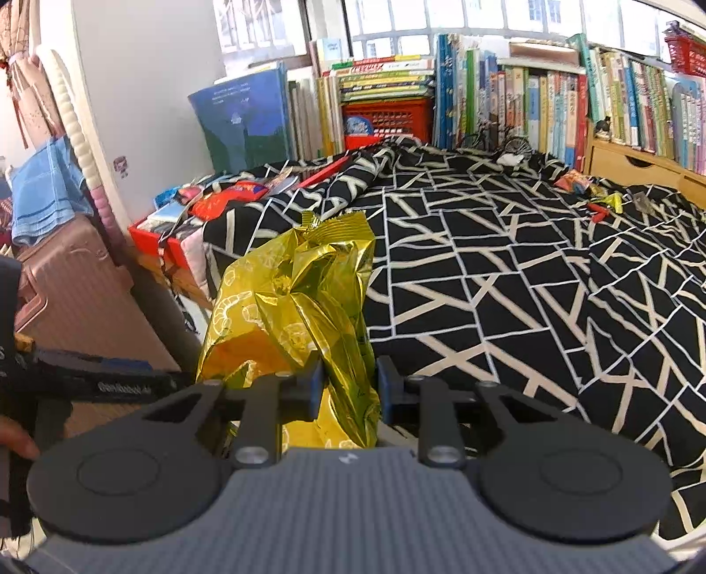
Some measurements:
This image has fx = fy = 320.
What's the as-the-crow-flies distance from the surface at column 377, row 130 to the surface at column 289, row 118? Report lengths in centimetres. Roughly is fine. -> I get 28 centimetres.
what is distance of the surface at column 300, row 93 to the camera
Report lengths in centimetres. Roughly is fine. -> It's 59 centimetres away.
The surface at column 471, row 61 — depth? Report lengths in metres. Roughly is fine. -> 0.57 metres or so.
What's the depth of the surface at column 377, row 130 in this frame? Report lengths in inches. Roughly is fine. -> Looks like 29 inches.
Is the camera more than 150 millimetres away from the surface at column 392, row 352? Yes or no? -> yes
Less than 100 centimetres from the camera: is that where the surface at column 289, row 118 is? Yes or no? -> yes
